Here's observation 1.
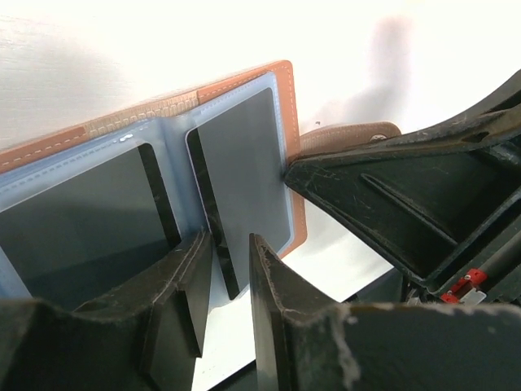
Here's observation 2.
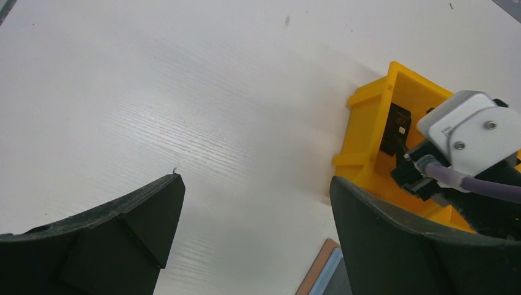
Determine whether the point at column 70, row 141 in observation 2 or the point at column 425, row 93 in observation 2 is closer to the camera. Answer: The point at column 70, row 141 in observation 2.
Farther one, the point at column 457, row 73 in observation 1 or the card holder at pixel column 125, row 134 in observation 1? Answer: The point at column 457, row 73 in observation 1.
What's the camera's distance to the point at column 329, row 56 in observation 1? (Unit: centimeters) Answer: Approximately 19.3 cm.
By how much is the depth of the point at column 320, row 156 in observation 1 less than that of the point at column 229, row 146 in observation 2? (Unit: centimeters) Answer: 15.3 cm.
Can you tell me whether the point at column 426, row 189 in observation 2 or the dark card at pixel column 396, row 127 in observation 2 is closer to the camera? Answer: The point at column 426, row 189 in observation 2.
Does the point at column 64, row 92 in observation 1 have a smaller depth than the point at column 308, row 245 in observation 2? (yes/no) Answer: Yes.
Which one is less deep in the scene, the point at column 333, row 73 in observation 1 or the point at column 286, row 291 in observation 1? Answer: The point at column 286, row 291 in observation 1.
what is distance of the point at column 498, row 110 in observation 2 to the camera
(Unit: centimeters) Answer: Approximately 16.0 cm.
